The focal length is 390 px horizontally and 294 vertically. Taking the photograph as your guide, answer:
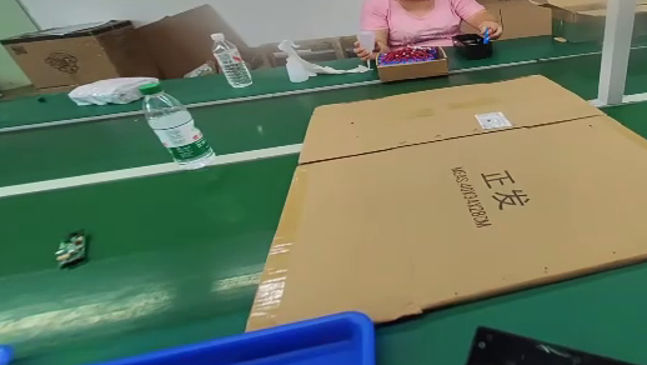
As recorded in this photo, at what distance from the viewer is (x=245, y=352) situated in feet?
1.582

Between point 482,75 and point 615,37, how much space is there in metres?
0.522

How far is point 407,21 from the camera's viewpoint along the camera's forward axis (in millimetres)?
1377

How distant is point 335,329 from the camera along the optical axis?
1.530 feet

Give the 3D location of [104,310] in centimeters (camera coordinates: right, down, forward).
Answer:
(-23.9, 18.3, 65.9)

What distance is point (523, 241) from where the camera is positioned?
48.1cm

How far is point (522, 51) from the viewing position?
45.74 inches

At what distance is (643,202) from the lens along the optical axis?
1.511 feet

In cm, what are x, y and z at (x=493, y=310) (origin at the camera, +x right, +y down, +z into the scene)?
(17.4, 17.3, 43.3)

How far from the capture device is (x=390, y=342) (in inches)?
18.33

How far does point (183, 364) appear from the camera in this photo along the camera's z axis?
0.491 metres

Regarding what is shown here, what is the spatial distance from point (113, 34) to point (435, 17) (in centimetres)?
286.4

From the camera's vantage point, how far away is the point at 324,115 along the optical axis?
3.147 ft

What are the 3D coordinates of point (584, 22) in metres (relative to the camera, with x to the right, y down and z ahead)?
(0.891, -0.715, 1.076)
